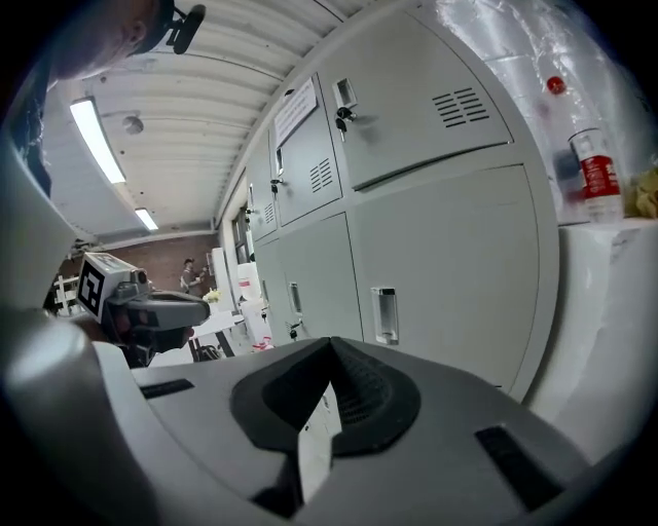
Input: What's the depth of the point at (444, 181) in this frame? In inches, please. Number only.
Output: 6.6
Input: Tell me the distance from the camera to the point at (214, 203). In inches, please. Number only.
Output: 120.0
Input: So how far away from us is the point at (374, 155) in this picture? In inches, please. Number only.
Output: 9.0
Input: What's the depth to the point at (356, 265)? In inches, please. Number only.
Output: 11.7
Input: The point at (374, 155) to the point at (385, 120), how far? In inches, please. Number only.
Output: 2.6
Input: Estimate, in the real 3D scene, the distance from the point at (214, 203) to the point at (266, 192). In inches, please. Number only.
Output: 146.6
